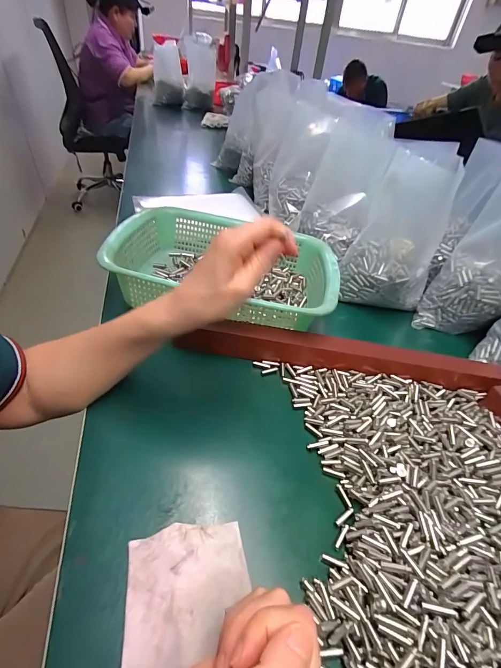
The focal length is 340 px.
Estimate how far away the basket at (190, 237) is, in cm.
47.7
